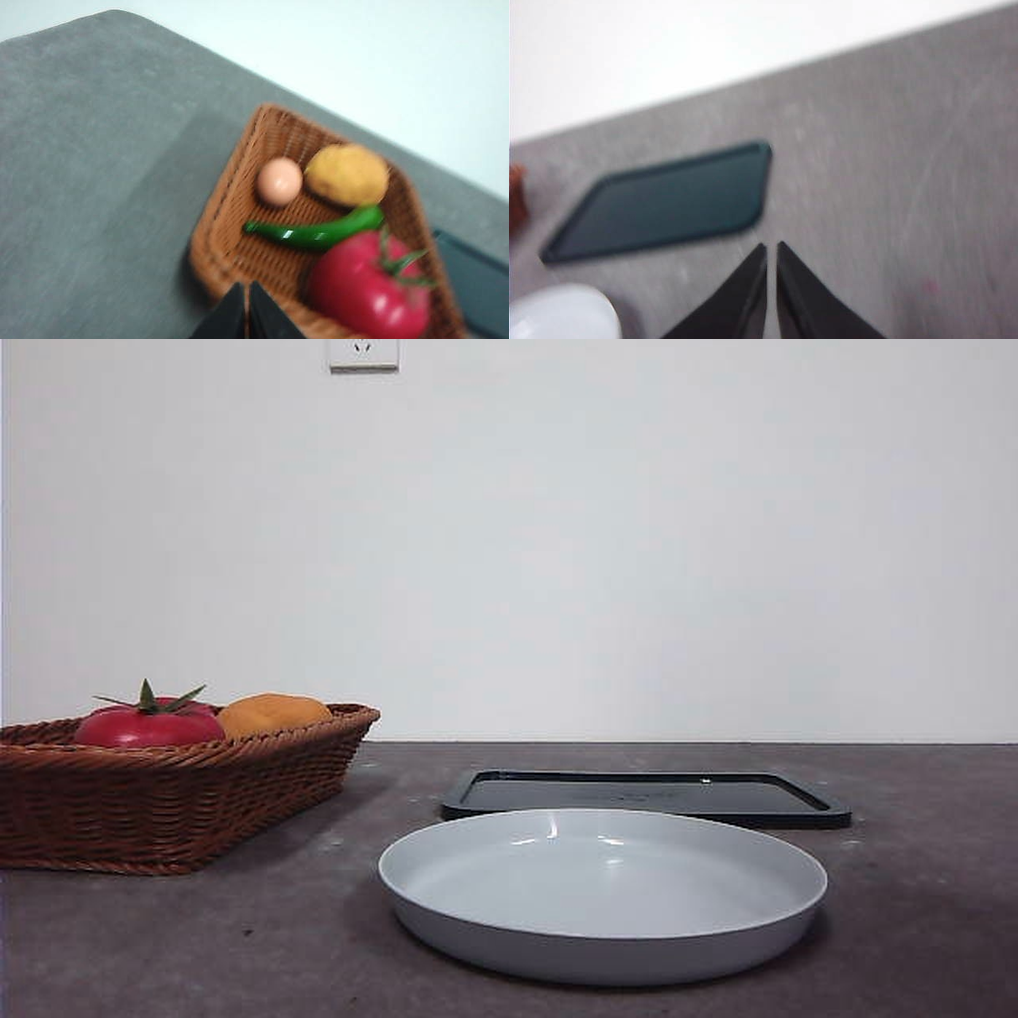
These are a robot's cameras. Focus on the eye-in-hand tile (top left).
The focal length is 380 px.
approach-axis distance from the jaw tips to the tomato near (366, 289)	0.10 metres.
the tomato near (366, 289) left/right of gripper	Right.
